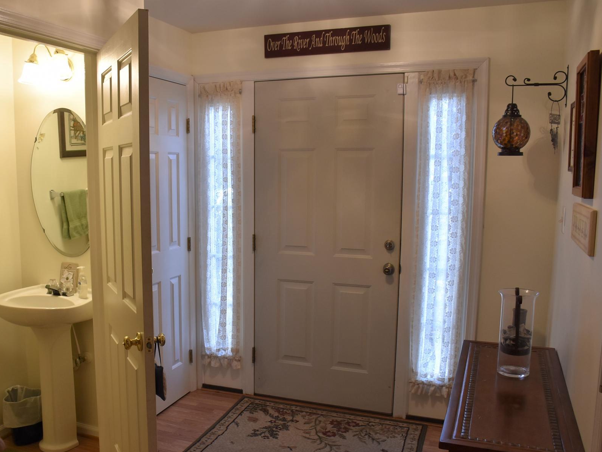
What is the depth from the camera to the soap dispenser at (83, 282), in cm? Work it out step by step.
Opposite edges: (82, 265), (82, 298)
True size across the line of sight: about 17.3 cm
Apparent size = 298 - 265 = 33 px
Focal length: about 580 px
Depth = focal length * true size / apparent size = 580 * 17.3 / 33 = 304.1 cm
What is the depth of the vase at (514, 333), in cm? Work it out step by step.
Opposite edges: (518, 287), (509, 377)
True size across the line of sight: about 33.6 cm
Apparent size = sqrt((518 - 509)^2 + (377 - 287)^2) = 90 px
Depth = focal length * true size / apparent size = 580 * 33.6 / 90 = 216.5 cm
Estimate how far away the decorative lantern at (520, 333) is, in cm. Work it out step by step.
Opposite edges: (519, 287), (509, 377)
True size across the line of sight: about 33.7 cm
Apparent size = sqrt((519 - 509)^2 + (377 - 287)^2) = 91 px
Depth = focal length * true size / apparent size = 580 * 33.7 / 91 = 214.8 cm
